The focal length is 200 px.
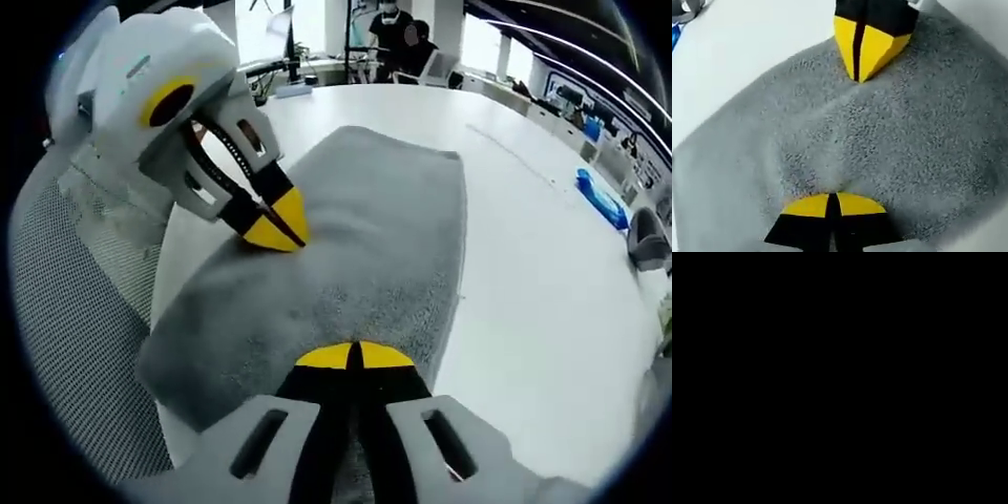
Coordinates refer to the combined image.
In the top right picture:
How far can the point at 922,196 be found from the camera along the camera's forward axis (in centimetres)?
10.4

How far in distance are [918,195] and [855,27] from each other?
10.8 cm

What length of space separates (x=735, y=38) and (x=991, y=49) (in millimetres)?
308

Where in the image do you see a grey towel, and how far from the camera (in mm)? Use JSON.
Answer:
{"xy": [949, 129], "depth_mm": 111}

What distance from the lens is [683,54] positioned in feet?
1.012

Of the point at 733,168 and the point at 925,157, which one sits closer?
the point at 925,157

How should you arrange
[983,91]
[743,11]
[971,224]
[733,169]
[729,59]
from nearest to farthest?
1. [971,224]
2. [983,91]
3. [733,169]
4. [729,59]
5. [743,11]

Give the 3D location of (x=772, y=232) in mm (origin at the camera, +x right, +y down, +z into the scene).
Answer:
(-27, 44, 69)

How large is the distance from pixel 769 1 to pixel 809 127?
9.04 inches

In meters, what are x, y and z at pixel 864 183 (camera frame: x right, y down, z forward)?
(0.015, 0.035, 0.117)

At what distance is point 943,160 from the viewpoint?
106 millimetres

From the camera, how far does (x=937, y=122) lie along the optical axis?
0.114 m

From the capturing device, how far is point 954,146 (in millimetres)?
107

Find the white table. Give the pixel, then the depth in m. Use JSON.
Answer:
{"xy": [745, 73], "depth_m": 0.199}

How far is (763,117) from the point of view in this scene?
159mm

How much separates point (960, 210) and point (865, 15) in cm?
13.1

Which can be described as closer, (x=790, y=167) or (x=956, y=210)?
(x=956, y=210)

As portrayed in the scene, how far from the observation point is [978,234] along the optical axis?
8.8 centimetres

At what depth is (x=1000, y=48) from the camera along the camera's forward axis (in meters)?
0.119
